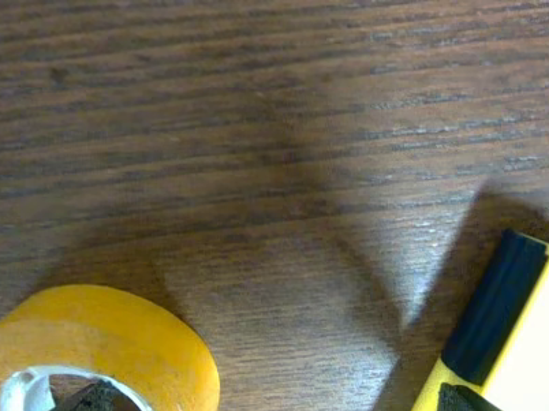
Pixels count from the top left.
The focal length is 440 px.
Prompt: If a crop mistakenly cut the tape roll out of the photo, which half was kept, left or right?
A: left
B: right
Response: B: right

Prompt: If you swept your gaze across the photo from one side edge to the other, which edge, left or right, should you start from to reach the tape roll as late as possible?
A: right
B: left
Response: A: right

